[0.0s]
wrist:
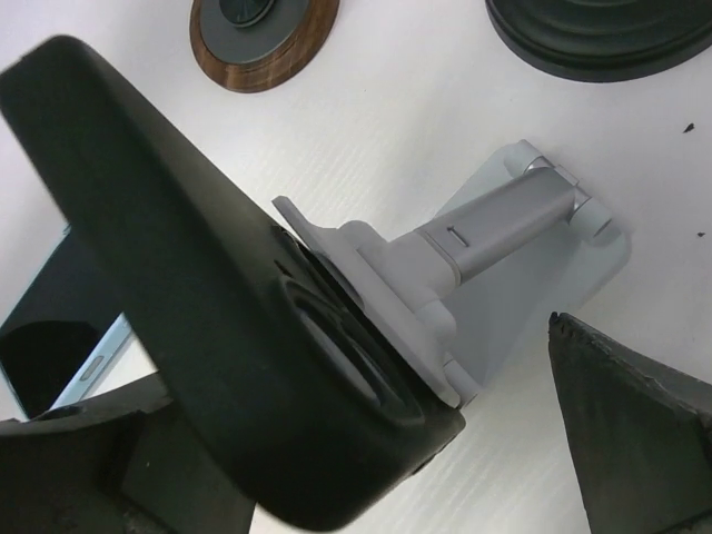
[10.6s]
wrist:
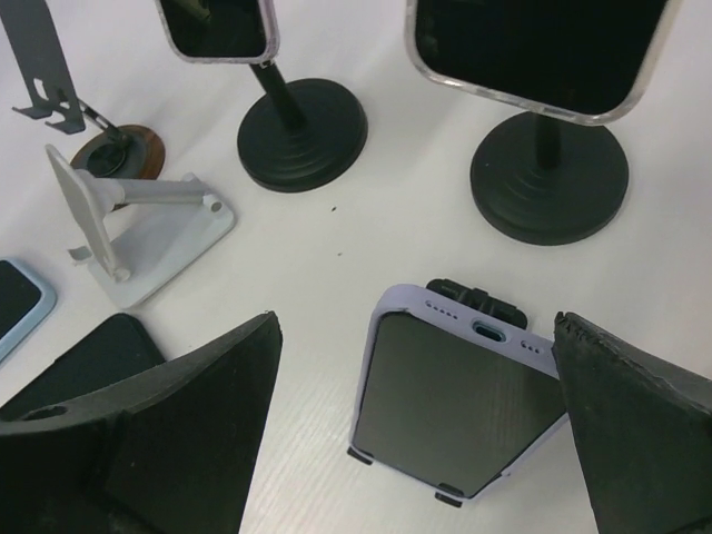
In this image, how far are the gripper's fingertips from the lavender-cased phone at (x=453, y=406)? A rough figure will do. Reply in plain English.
Straight-line range from the fingertips to the lavender-cased phone at (x=453, y=406): 6 centimeters.
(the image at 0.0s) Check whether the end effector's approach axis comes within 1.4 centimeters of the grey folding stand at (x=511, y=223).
No.
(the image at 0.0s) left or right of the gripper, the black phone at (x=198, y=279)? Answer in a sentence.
Horizontally, the black phone at (x=198, y=279) is offset from the gripper to the left.
